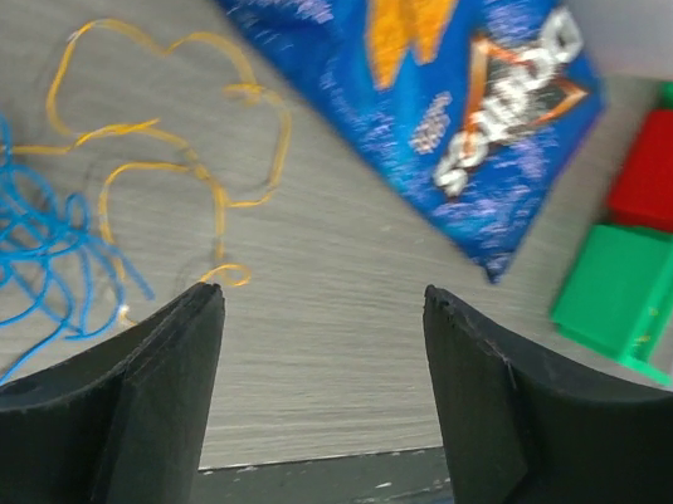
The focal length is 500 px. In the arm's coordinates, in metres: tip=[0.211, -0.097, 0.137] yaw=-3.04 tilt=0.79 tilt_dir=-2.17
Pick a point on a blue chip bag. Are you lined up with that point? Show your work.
Blue chip bag: at (434, 45)
Spot straight below the gripper: (188, 211)
Error right in the picture ≈ 0.139 m
Error up in the picture ≈ 0.082 m
Picture right, in the arm's axes = (cos(yaw), sin(yaw)) = (cos(-3.04), sin(-3.04)) = (-0.995, -0.101)
Picture up, in the arm's axes = (-sin(yaw), cos(yaw)) = (0.101, -0.995)
Move = error right · picture right + error up · picture up = 0.139 · (-0.995, -0.101) + 0.082 · (0.101, -0.995) = (-0.130, -0.096) m
New position = tip + move = (0.211, -0.097) + (-0.130, -0.096) = (0.081, -0.193) m
Distance to move = √((-0.130)² + (-0.096)²) = 0.162 m
Lined up (within 0.02 m)? 0.162 ≥ 0.02, so no
